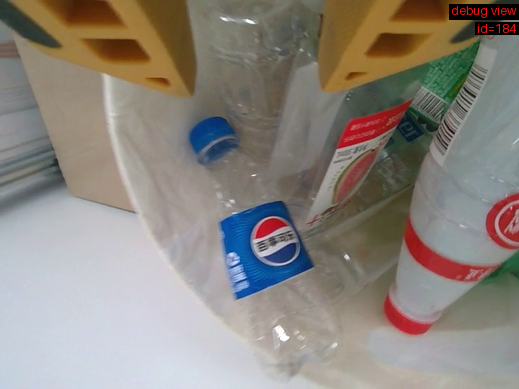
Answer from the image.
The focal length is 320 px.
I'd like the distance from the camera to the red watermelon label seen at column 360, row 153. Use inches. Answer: 6.6 inches
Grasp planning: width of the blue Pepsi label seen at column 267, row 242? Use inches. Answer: 1.7 inches
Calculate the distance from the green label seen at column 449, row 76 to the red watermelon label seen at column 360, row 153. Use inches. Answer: 2.7 inches
